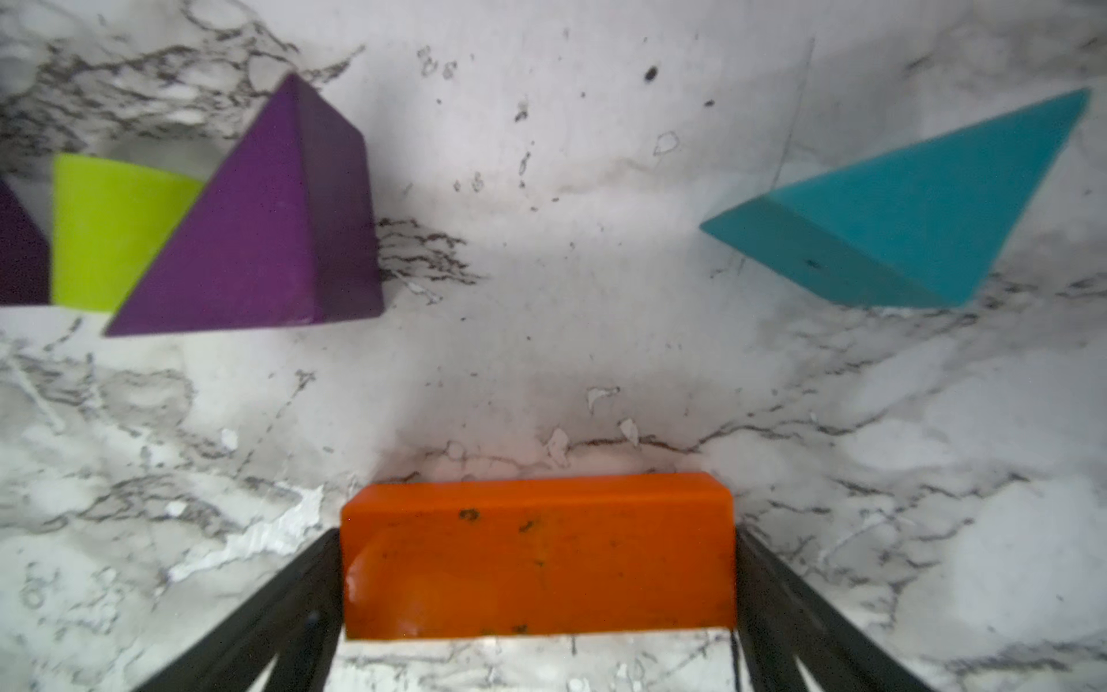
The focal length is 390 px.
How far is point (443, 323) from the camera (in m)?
0.10
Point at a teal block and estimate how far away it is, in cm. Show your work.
Pixel: (889, 232)
Endpoints: (892, 152), (943, 306)
Apparent size = sqrt((943 - 892)^2 + (306 - 152)^2) = 162 px
Physical size: about 2.9 cm
Depth = focal length * physical size / apparent size = 390 * 2.9 / 162 = 7.0 cm
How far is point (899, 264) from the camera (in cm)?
7.1
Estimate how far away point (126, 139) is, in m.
0.10
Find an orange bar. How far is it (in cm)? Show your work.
Pixel: (567, 556)
Endpoints: (343, 563), (734, 549)
Apparent size = sqrt((734 - 343)^2 + (563 - 549)^2) = 391 px
Physical size: about 8.7 cm
Depth = focal length * physical size / apparent size = 390 * 8.7 / 391 = 8.7 cm
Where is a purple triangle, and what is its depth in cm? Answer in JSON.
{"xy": [267, 258], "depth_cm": 7.0}
